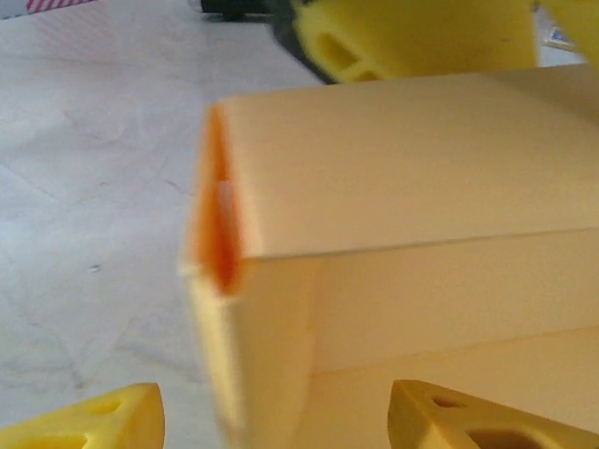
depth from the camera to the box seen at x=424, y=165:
7 cm.
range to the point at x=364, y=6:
10 cm.
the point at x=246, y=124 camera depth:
7 cm.
